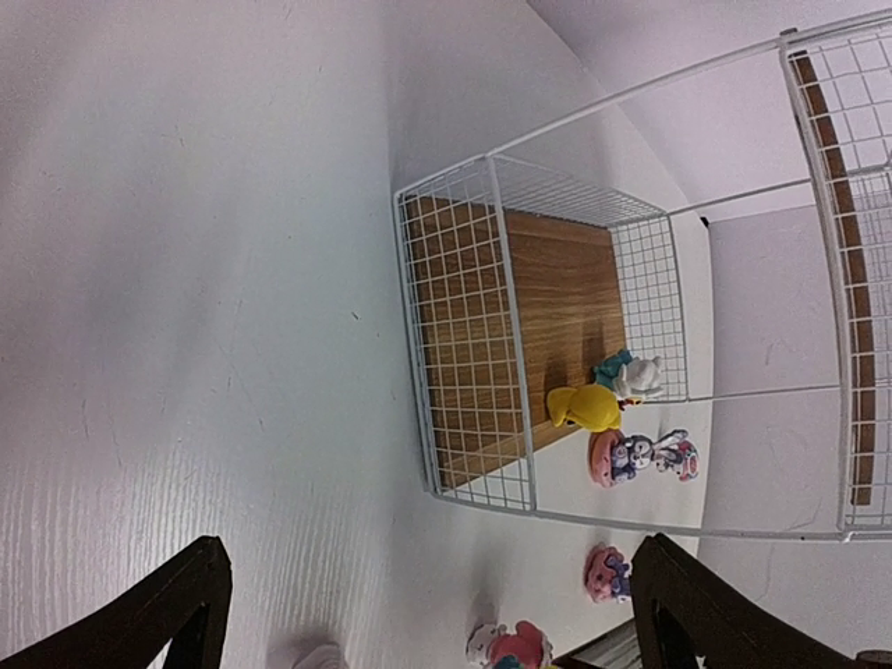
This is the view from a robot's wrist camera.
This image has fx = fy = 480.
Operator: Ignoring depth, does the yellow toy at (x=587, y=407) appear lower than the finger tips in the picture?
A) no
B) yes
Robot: A
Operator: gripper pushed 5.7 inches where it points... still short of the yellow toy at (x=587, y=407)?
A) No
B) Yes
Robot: B
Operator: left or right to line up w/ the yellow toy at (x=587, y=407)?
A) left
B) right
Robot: B
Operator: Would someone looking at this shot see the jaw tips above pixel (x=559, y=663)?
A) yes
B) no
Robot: A
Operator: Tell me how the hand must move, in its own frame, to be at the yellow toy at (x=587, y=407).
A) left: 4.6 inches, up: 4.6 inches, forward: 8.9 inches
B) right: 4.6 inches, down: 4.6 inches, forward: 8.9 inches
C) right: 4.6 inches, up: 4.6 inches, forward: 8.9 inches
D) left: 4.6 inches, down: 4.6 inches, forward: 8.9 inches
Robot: B
